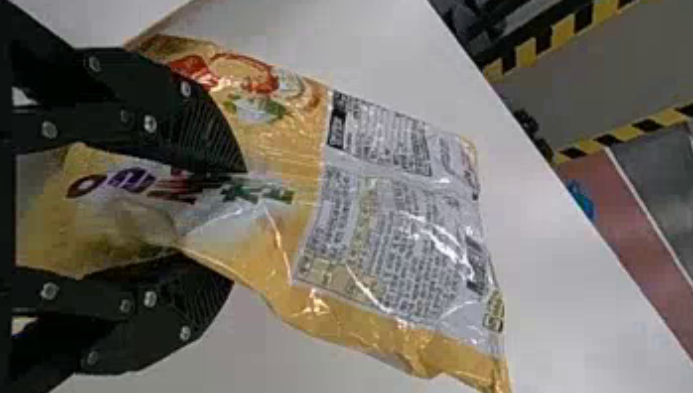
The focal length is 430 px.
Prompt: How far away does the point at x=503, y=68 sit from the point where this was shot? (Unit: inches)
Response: 84.7 inches

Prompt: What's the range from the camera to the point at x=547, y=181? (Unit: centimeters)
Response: 58.0 centimeters

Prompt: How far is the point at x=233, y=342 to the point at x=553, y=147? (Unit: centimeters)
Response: 240.9 centimeters

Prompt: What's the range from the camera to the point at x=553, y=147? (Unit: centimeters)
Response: 230.4 centimeters

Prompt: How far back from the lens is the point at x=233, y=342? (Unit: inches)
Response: 9.7 inches

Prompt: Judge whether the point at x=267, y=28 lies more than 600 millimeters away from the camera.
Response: nope

